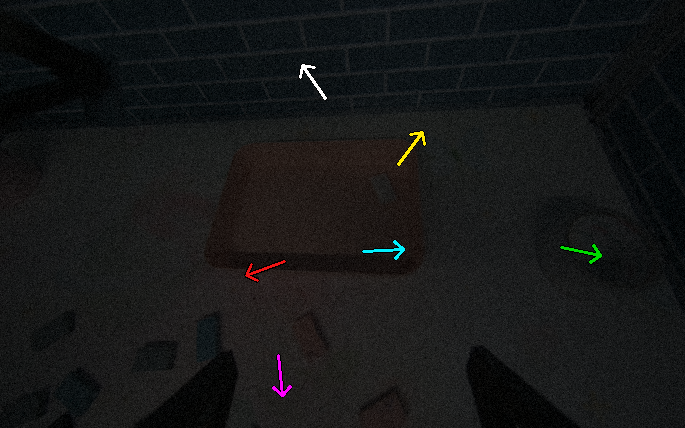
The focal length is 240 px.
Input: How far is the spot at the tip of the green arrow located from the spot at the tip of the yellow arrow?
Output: about 28.3 cm
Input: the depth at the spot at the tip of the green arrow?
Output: about 29.6 cm
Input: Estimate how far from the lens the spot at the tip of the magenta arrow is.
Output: about 27.0 cm
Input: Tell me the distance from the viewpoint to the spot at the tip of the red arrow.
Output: about 33.4 cm
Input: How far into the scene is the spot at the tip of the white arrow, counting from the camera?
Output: about 42.4 cm
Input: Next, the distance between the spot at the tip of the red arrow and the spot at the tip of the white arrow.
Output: about 34.4 cm
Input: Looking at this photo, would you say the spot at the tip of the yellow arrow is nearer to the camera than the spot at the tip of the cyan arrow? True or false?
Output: false
